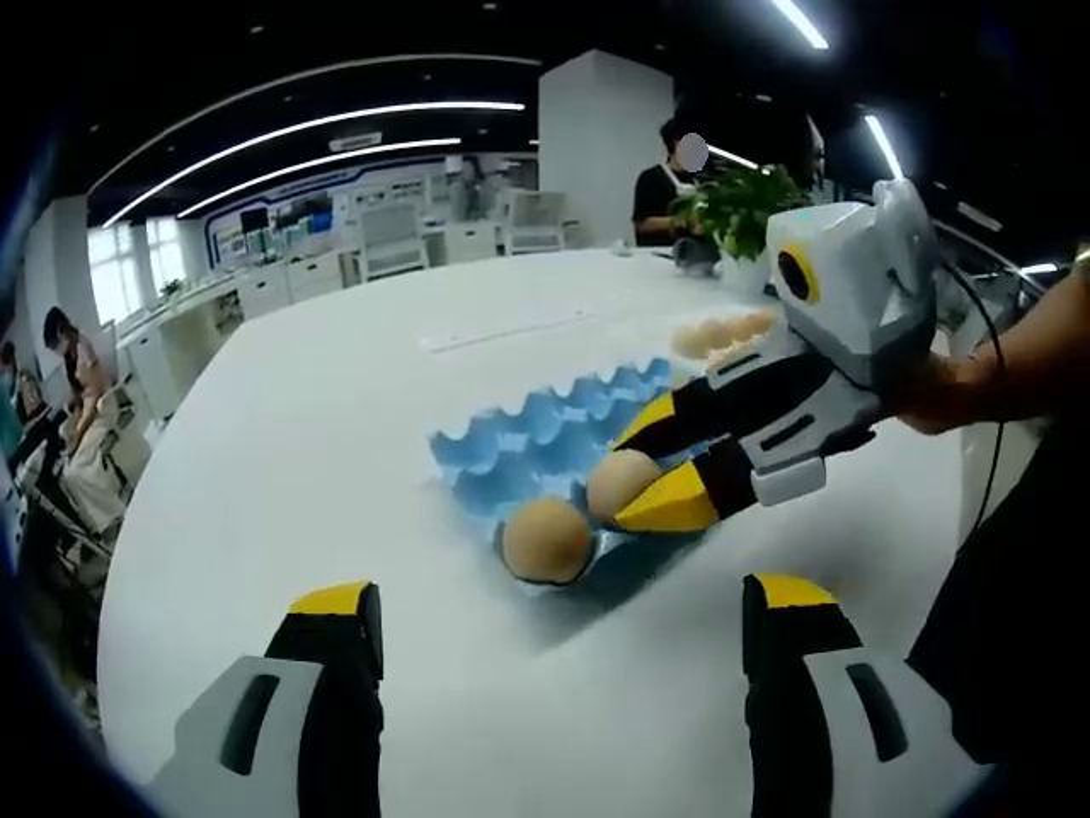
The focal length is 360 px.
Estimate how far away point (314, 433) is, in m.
0.298
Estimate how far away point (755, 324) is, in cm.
42.1
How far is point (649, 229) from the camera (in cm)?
136.8
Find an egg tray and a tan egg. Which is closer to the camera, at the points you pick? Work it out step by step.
Egg tray: at (535, 452), depth ≈ 23.4 cm
Tan egg: at (547, 535), depth ≈ 15.1 cm
Compare the depths: 15.1 < 23.4
Closer: tan egg
